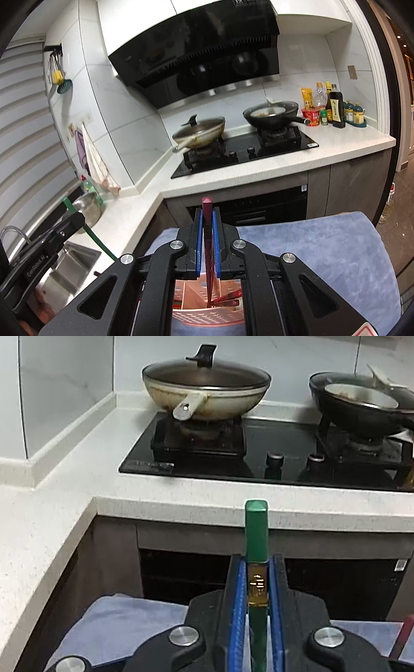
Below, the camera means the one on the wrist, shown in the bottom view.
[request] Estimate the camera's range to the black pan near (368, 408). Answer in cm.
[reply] ~78.2 centimeters.
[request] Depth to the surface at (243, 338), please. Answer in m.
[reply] ~1.075 meters.
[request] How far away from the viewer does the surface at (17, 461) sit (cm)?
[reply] ~67.2 centimeters.
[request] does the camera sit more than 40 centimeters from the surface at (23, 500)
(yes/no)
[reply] Yes.
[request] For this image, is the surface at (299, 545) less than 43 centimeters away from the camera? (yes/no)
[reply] No.
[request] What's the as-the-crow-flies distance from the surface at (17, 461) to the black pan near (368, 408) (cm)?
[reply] ~77.4 centimeters.
